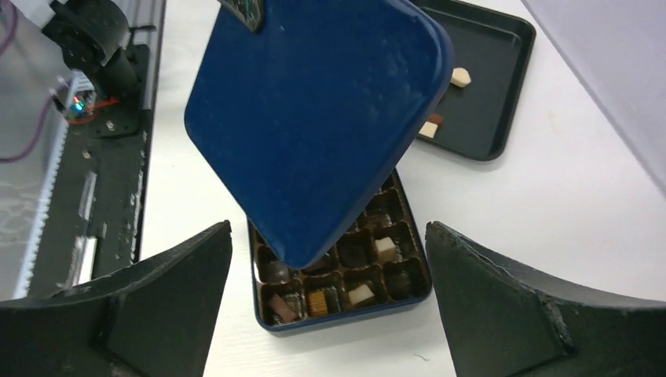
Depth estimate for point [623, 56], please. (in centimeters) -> Approximately 52.3 cm.
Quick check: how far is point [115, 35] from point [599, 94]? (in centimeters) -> Approximately 74.6 cm.
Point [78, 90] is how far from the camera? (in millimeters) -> Approximately 535 mm.
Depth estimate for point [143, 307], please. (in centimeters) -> Approximately 7.9 cm.
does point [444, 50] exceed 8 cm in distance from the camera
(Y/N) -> Y.
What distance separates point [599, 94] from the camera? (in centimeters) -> Approximately 56.2 cm.
